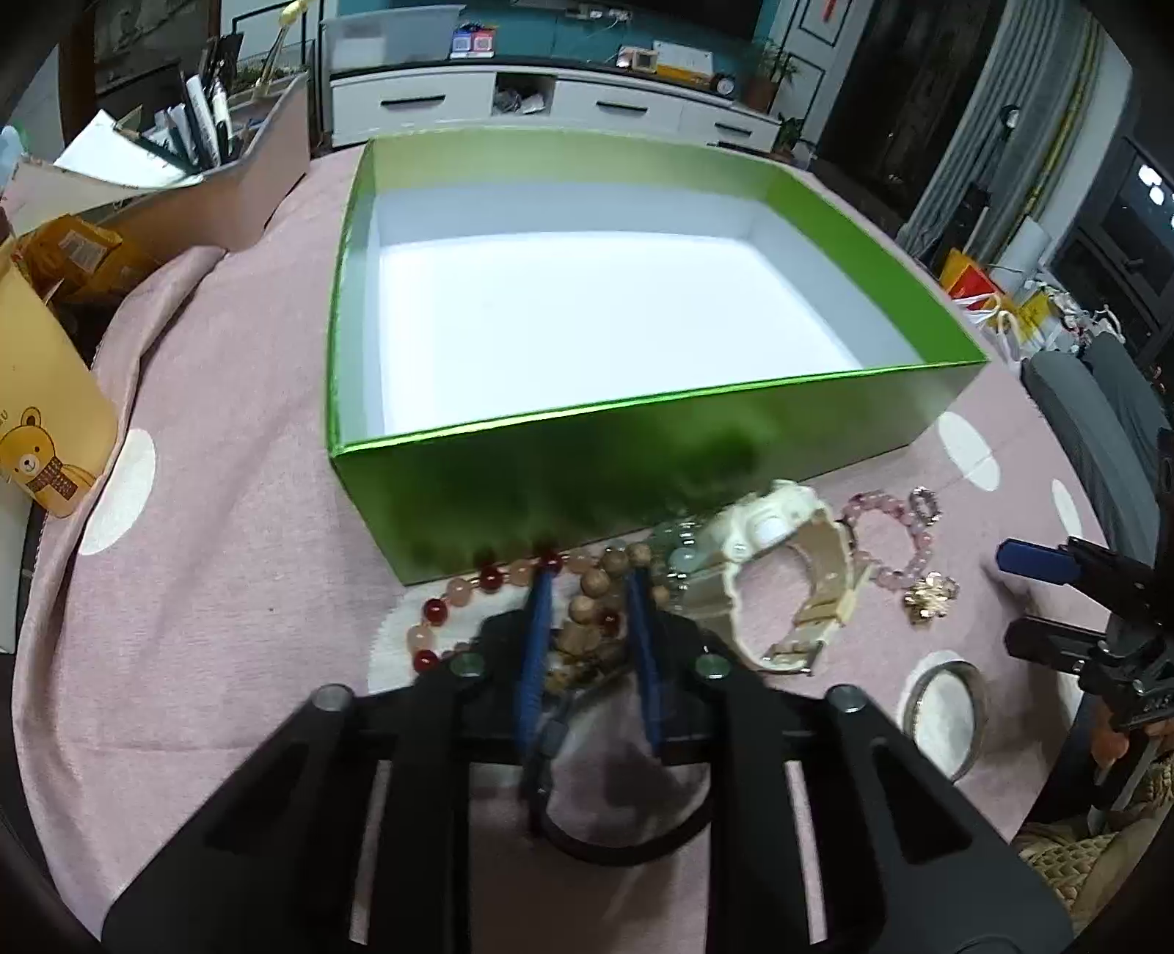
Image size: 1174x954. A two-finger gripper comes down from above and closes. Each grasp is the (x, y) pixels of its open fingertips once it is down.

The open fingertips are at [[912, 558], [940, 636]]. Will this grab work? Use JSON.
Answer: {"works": true}

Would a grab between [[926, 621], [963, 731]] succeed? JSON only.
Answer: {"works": false, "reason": "finger_hits_object"}

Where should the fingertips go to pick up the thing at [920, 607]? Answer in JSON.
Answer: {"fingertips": [[914, 558], [943, 635]]}

